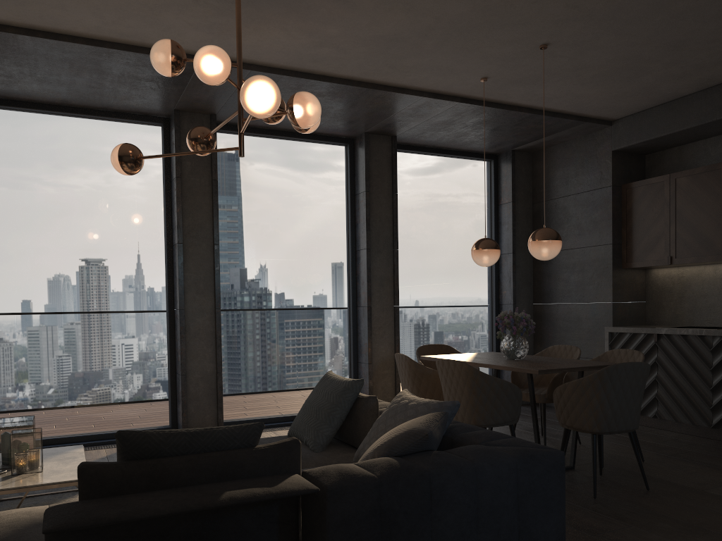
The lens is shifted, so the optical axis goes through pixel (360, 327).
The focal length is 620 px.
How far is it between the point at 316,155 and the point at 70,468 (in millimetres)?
4174

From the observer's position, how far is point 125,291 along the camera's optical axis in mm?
5741

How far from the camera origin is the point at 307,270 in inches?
256

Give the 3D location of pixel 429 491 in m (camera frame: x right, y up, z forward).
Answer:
(0.26, -0.62, 2.34)

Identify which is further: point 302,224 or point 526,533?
point 302,224

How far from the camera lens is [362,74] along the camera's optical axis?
4971 millimetres

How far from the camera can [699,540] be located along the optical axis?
3111 mm

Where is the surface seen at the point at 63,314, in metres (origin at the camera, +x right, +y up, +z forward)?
(-2.64, 0.12, 5.52)

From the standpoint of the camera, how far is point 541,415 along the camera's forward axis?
557 cm

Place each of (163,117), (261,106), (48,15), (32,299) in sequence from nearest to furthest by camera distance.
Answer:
(261,106) < (48,15) < (32,299) < (163,117)

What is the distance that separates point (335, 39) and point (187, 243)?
91.8 inches

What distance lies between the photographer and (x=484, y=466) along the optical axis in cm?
245

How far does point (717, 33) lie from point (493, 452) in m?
3.67

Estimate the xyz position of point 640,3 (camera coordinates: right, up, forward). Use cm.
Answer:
(174, 202, 388)

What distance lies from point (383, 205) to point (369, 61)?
6.59ft

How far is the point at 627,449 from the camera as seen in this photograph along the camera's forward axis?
16.6 feet

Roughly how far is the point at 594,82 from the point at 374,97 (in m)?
1.85

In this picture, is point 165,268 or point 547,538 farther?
point 165,268

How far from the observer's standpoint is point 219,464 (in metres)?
2.21

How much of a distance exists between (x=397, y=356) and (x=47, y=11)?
3263mm

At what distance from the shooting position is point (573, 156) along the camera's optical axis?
269 inches

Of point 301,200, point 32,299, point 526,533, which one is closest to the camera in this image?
point 526,533

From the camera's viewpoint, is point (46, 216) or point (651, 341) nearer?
point (46, 216)
